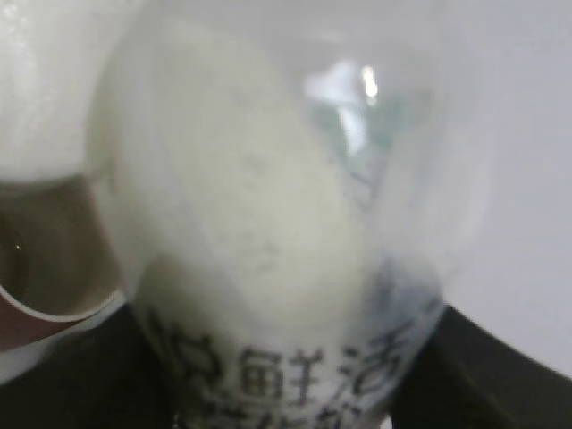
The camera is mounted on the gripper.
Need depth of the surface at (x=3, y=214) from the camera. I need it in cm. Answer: 22.7 centimeters.
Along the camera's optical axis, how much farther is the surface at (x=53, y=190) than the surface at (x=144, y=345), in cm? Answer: 14.5 centimeters.
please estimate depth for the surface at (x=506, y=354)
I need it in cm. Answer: 7.5 centimeters.
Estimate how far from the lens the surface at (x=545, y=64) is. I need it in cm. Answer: 34.8 centimeters.
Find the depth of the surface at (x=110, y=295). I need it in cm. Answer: 19.9 centimeters.
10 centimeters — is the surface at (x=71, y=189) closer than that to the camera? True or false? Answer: False.
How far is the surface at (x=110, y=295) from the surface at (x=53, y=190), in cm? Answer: 6.5 centimeters.
